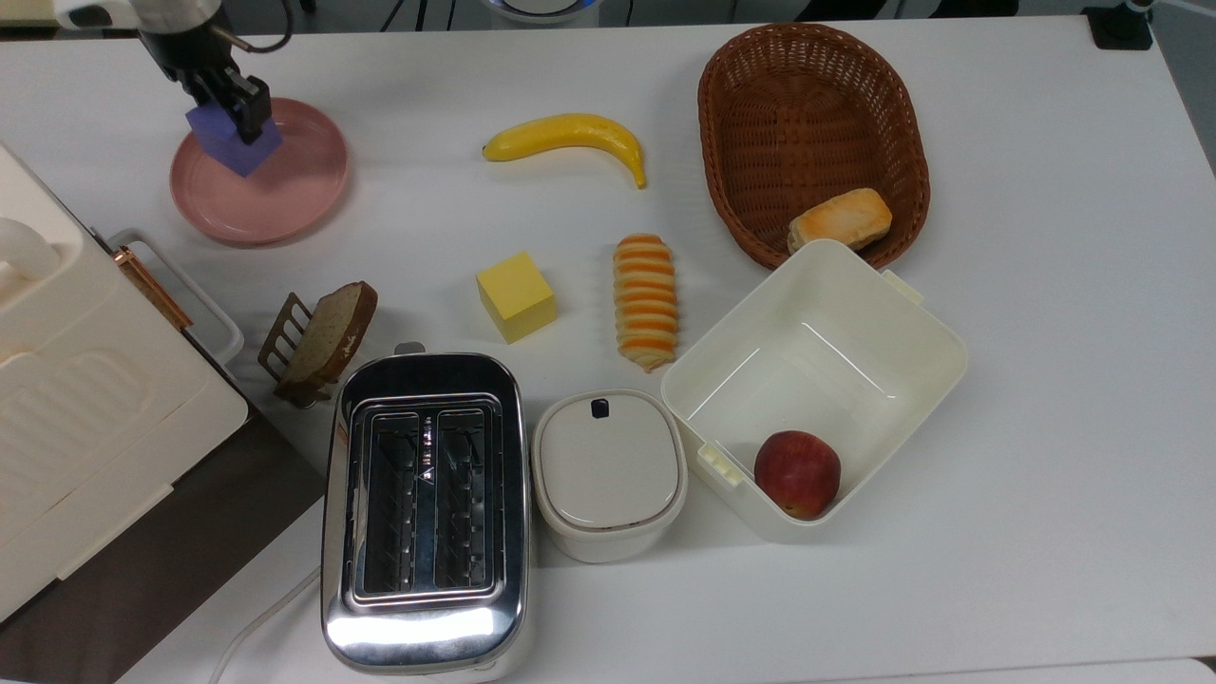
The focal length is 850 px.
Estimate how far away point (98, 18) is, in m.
0.694
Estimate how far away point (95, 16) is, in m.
0.693
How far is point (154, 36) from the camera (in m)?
0.724
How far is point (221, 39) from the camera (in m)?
0.757
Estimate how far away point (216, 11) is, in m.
0.740
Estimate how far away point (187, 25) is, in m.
0.709
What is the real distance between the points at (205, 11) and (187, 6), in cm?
1.9
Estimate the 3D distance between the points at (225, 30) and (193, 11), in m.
0.057
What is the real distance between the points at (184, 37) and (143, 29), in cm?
3.5
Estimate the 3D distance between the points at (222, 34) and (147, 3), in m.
0.082
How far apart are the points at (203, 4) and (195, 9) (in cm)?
0.9
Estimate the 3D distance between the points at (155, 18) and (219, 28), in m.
0.063
